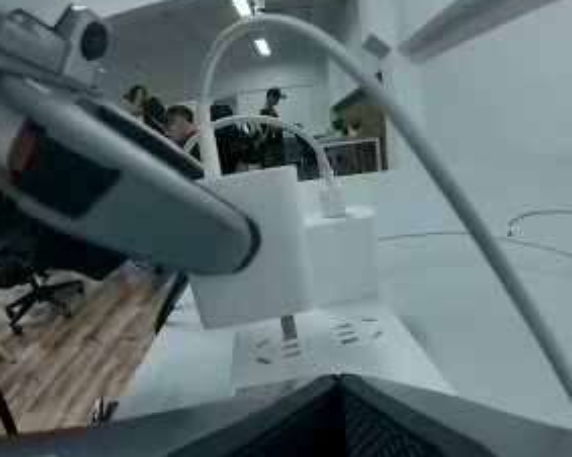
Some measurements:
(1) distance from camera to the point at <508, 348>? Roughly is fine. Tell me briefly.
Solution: The distance between the lens and the point at <508, 348> is 6 in.
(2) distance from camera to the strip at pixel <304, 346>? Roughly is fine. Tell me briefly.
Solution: The distance between the lens and the strip at pixel <304, 346> is 6 in.
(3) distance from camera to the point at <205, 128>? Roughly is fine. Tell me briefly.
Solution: The distance between the lens and the point at <205, 128> is 5 in.
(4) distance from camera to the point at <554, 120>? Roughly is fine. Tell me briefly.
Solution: The distance between the lens and the point at <554, 120> is 33 in.
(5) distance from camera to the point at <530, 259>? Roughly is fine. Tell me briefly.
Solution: The distance between the lens and the point at <530, 259> is 9 in.
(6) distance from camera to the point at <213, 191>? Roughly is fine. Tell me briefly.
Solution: The distance between the lens and the point at <213, 191> is 4 in.
